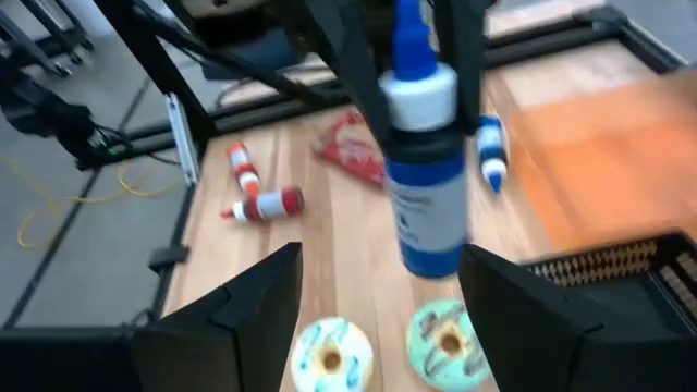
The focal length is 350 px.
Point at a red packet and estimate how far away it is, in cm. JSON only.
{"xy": [344, 146], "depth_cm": 55.1}
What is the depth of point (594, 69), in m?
0.55
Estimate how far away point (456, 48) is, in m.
0.12
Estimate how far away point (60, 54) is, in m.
3.61
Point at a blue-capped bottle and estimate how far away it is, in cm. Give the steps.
Location: (425, 148)
Edge pixels: (389, 140), (463, 136)
Size in the image = sqrt((463 - 389)^2 + (140 - 136)^2) = 74 px
True size ≈ 2.6 cm
Depth = focal length * true size / size in the image = 350 * 2.6 / 74 = 12.3 cm
